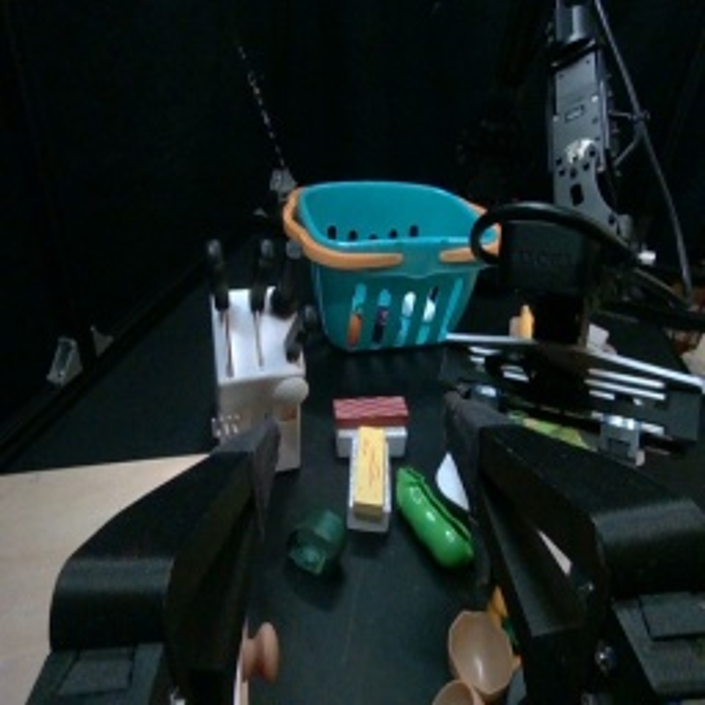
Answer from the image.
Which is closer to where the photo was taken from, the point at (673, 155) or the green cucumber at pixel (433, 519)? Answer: The green cucumber at pixel (433, 519).
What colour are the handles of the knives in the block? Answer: Black
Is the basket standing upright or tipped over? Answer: The basket is standing upright.
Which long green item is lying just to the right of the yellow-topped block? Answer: The bright green toy vegetable pod
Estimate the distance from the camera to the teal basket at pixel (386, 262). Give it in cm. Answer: 46.5 cm.
